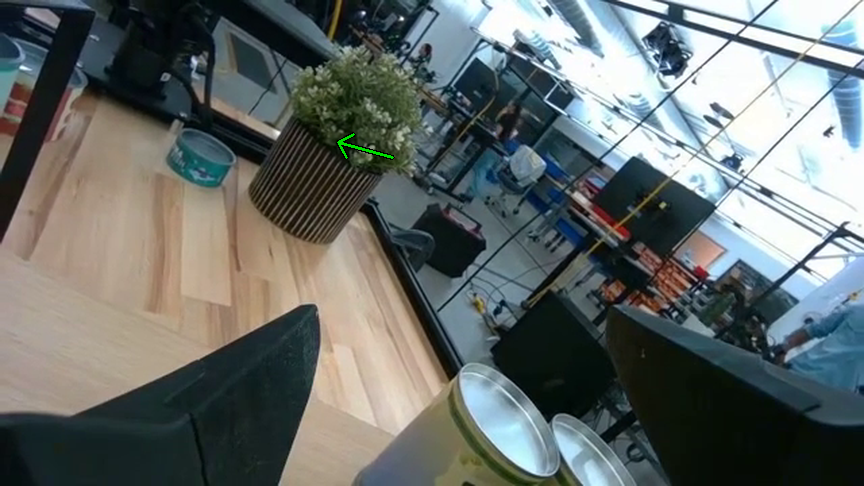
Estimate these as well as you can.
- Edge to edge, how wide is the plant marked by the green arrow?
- 5.5 in
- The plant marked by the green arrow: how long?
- 9.2 in
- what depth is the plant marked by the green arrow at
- 18.9 in
